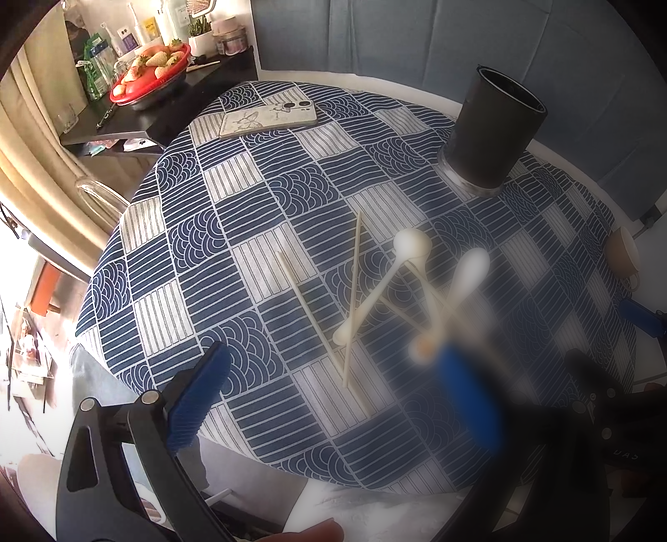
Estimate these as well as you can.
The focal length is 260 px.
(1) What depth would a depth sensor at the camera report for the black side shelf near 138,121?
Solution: Approx. 29.9 centimeters
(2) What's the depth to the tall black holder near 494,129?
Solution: Approx. 22.4 centimeters
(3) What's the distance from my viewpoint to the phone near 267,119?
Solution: Approx. 35.4 centimeters
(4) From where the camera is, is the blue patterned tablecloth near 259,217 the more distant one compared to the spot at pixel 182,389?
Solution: Yes
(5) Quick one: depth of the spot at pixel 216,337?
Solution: Approx. 23.4 centimeters
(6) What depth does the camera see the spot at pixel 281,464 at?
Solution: Approx. 18.8 centimeters
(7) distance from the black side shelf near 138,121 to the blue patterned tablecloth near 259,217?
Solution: Approx. 33.2 centimeters
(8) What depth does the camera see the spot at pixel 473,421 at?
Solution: Approx. 7.1 centimeters
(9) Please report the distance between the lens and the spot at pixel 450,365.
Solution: Approx. 9.6 centimeters
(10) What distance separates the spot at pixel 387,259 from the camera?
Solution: Approx. 27.2 centimeters
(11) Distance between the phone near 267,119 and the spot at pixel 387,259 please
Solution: Approx. 29.7 centimeters
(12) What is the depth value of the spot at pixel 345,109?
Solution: Approx. 38.5 centimeters
